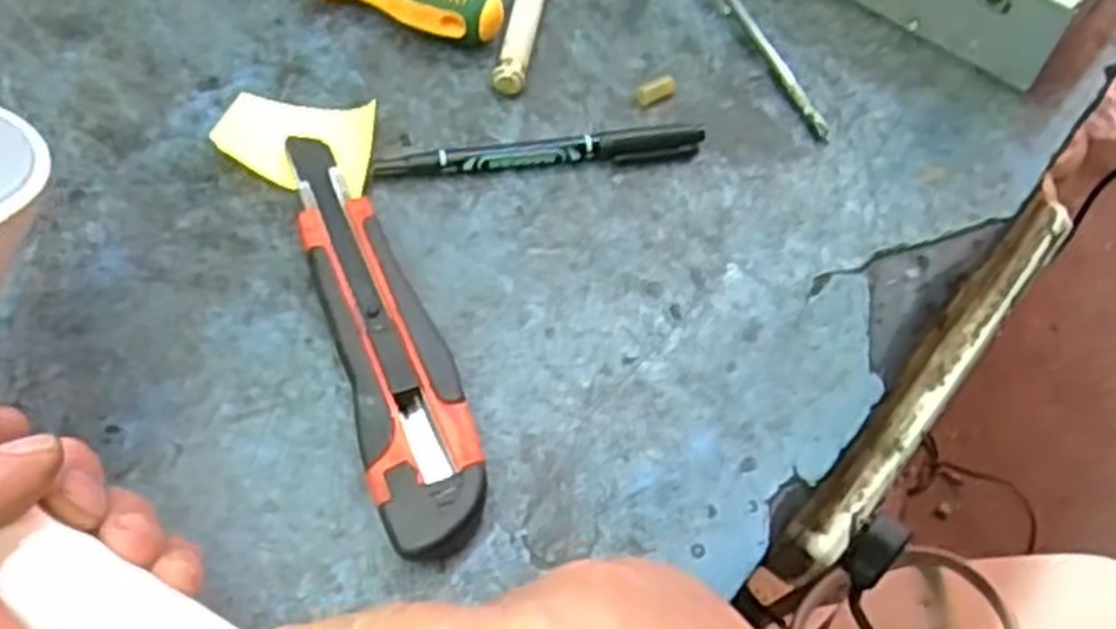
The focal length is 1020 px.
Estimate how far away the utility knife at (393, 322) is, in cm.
37.2
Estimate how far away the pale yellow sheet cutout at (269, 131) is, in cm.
41.3
